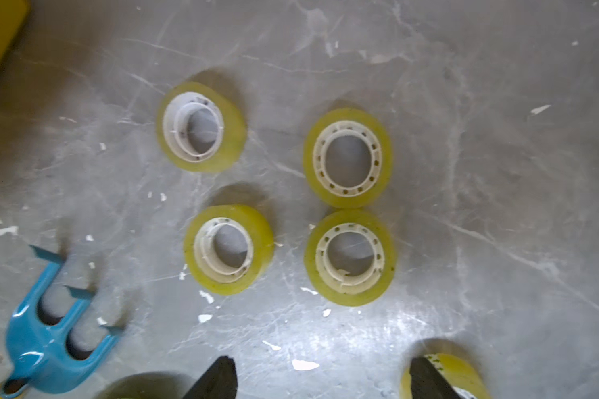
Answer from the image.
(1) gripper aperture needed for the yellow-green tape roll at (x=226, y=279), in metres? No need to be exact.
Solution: 0.05 metres
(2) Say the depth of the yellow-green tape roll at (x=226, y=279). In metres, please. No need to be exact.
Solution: 0.16 metres
